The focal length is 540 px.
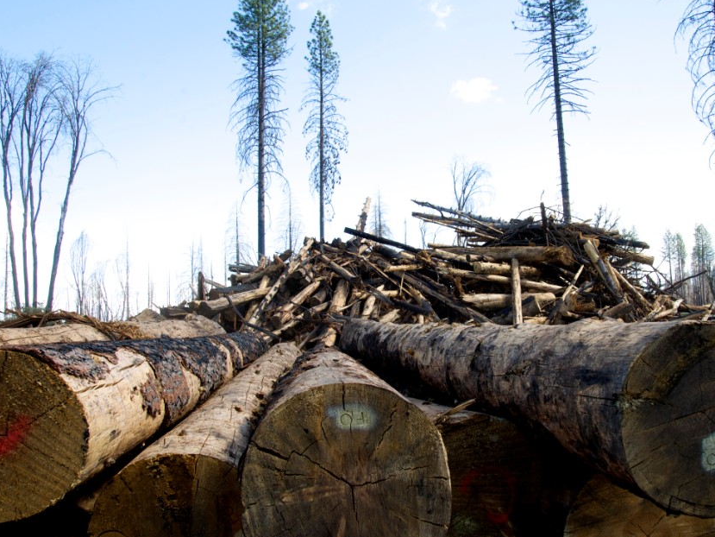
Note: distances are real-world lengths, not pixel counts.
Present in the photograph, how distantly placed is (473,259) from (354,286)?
2244 millimetres

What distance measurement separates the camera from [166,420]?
3.42 metres

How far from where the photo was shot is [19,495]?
2.46m

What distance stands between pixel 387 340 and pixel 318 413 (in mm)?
3906

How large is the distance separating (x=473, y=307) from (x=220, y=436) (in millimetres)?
6655

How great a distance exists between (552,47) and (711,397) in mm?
22339

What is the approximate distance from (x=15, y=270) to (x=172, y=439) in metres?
25.5

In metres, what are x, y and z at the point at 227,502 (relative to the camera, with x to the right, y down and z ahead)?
(-0.59, 1.08, 2.51)

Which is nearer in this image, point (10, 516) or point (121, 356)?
point (10, 516)

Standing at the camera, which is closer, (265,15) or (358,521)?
(358,521)

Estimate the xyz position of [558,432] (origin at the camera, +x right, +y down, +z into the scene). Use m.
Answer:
(0.96, 0.79, 2.44)

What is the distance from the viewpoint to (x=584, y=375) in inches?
88.0

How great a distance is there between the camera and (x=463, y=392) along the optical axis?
382 cm

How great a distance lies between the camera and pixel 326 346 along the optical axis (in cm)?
765

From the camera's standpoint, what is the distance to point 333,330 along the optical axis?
8.61 meters

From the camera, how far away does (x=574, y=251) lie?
9838 millimetres

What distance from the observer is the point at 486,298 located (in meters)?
8.97

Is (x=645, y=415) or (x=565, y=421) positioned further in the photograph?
(x=565, y=421)

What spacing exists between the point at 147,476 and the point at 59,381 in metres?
0.55

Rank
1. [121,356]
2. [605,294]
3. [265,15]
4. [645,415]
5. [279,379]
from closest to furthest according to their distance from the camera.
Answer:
[645,415], [121,356], [279,379], [605,294], [265,15]

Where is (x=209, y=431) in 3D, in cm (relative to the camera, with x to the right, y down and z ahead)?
(-77, 87, 292)

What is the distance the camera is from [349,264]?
1064 centimetres

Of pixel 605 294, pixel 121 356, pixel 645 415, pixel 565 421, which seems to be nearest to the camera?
pixel 645 415
